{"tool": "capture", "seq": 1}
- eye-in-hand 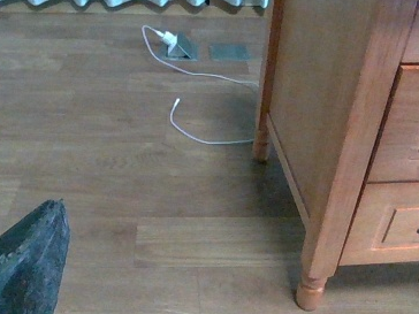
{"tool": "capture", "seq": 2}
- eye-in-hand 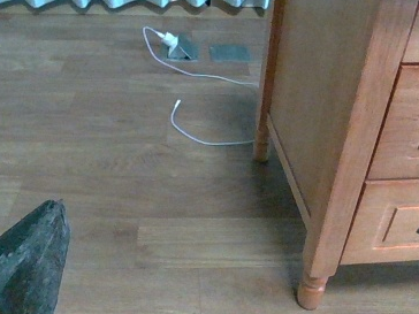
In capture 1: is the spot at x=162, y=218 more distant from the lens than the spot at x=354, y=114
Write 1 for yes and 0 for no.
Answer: 1
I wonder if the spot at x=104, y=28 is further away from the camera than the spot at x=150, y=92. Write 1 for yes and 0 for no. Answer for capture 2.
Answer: 1
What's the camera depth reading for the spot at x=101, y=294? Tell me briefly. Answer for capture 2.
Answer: That's 717 mm.
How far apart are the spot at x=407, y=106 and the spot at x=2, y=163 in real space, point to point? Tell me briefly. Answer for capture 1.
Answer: Around 801 mm, point to point.
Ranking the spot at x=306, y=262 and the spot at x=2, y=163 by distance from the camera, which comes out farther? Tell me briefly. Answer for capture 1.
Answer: I'd go with the spot at x=2, y=163.
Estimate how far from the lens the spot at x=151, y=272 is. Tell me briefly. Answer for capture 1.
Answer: It's about 754 mm away.
